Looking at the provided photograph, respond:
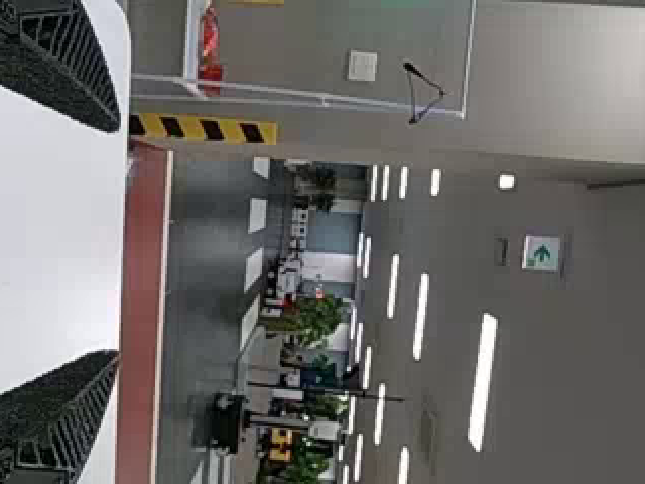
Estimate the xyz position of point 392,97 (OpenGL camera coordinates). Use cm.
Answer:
(30.9, 64.9, -198.5)

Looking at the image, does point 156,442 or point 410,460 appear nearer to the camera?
point 156,442

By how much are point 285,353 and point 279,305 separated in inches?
40.24

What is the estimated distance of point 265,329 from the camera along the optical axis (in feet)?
28.19

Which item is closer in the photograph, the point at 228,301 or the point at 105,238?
the point at 105,238

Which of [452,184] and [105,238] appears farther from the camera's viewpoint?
[452,184]

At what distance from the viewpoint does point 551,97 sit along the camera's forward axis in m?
1.98

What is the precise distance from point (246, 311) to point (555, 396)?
4852 millimetres

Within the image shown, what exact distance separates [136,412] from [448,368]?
11.924 ft

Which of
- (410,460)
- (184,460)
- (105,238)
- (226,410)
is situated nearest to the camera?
(105,238)

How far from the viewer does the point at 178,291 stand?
3369 millimetres

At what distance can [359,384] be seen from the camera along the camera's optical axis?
22.761 ft

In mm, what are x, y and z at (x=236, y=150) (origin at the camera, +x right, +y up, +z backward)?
(-468, 498, -2344)

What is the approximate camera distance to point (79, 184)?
38.1 cm

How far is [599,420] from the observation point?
100.23 inches

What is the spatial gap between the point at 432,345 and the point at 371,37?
15.340 feet

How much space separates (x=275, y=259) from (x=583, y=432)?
23.737 feet

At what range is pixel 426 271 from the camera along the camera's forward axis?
6474mm

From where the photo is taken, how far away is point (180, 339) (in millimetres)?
3507

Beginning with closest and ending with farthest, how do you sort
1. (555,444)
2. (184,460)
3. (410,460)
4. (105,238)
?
1. (105,238)
2. (555,444)
3. (184,460)
4. (410,460)

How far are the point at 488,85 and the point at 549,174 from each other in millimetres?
760

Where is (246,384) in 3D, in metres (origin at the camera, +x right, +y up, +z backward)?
(-1.147, -2.145, -6.521)

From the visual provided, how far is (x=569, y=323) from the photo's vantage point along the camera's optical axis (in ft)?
9.53
